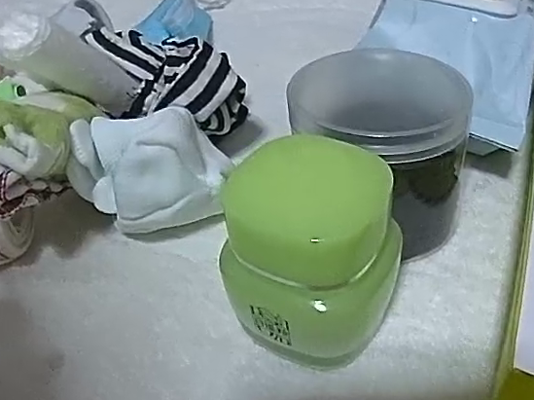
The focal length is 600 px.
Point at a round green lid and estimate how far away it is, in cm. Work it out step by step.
Location: (306, 208)
Opposite edges: (227, 182), (385, 234)
Size in pixels = √((385 − 227)² + (234 − 182)²) = 166 px
True size ≈ 4.9 cm
Depth = focal length × true size / size in pixels = 600 × 4.9 / 166 = 17.7 cm
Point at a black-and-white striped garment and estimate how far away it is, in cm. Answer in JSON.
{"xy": [182, 72], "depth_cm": 23.5}
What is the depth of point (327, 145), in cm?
18.3
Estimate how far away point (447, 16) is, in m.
0.23
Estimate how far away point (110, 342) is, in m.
0.22
